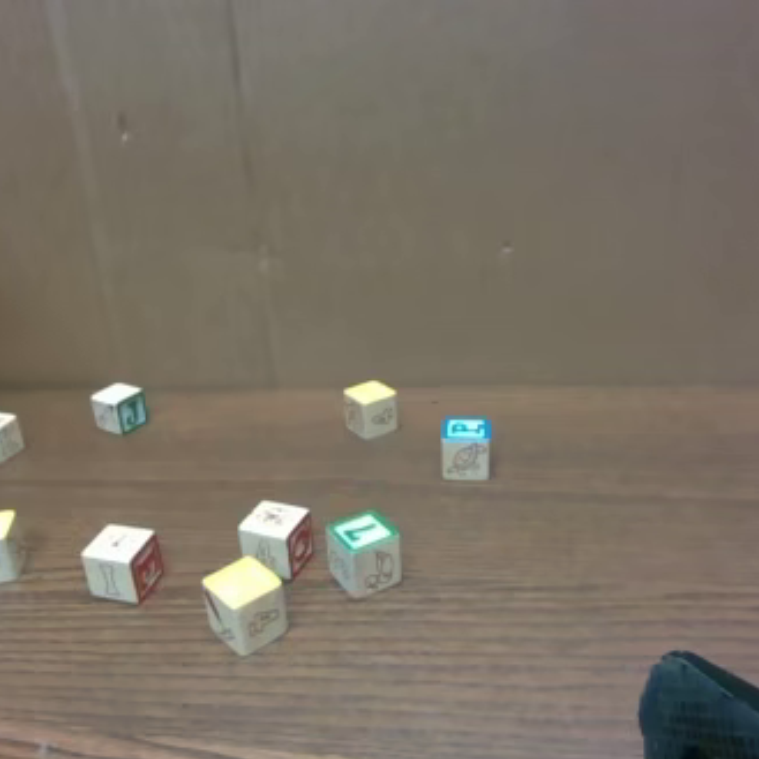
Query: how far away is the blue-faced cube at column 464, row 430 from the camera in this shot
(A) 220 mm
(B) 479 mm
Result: (B) 479 mm
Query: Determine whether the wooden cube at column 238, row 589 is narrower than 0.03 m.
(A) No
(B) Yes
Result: (A) No
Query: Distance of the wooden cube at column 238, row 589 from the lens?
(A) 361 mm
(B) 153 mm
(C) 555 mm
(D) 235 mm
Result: (A) 361 mm
